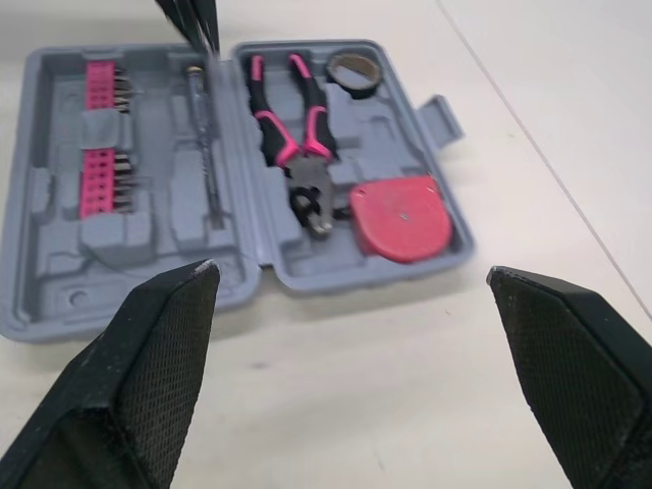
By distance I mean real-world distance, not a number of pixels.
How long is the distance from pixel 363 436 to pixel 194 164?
0.17 metres

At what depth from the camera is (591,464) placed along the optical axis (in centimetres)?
6.5

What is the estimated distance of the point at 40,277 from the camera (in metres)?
0.20

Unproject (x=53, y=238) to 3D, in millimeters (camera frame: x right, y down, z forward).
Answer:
(-141, -4, 206)

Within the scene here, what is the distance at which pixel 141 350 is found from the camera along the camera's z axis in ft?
0.20

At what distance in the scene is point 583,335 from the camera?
67 mm

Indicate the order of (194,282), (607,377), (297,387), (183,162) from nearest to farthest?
1. (607,377)
2. (194,282)
3. (297,387)
4. (183,162)

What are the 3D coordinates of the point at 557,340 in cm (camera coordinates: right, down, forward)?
(4.4, 1.8, 7.4)

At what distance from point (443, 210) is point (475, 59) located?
197mm

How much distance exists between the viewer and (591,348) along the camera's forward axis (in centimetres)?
6.5

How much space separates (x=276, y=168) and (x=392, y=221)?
7.6 cm

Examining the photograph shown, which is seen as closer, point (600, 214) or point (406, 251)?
point (406, 251)

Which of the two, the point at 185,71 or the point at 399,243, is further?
the point at 185,71

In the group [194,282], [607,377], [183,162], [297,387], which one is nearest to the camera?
[607,377]

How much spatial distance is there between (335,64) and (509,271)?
252 millimetres

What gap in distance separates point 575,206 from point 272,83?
23.8 cm

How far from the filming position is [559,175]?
0.987 feet

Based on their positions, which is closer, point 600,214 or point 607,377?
point 607,377

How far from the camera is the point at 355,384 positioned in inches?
8.00

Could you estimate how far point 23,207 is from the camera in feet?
0.67

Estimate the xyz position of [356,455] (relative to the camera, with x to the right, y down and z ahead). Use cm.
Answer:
(1.5, 9.9, 18.8)

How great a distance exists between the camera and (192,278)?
0.273 feet

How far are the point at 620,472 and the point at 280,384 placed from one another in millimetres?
157
